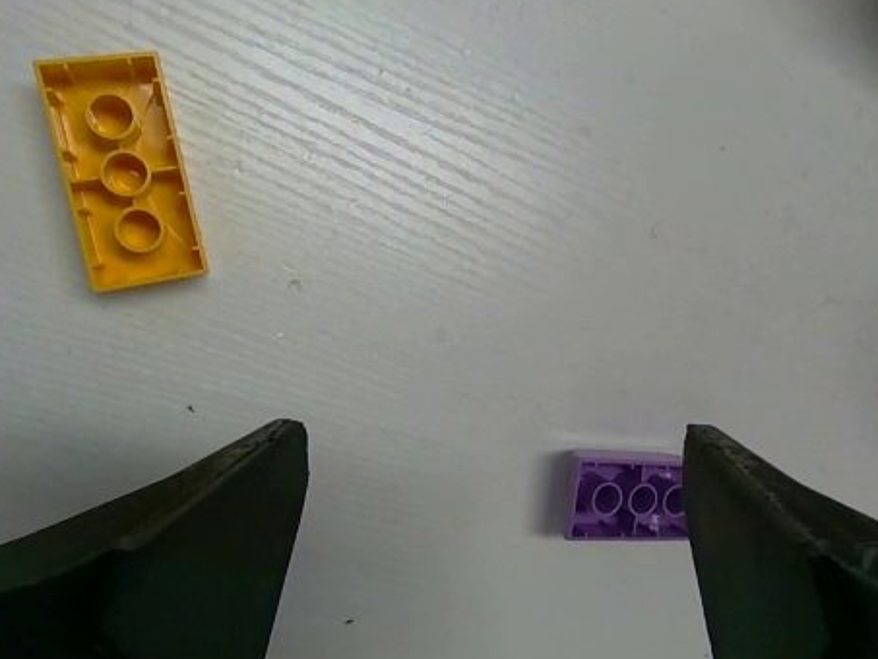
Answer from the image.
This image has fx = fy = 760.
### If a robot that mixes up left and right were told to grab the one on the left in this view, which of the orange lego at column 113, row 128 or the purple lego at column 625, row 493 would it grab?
the purple lego

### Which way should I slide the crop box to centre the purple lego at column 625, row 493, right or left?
right

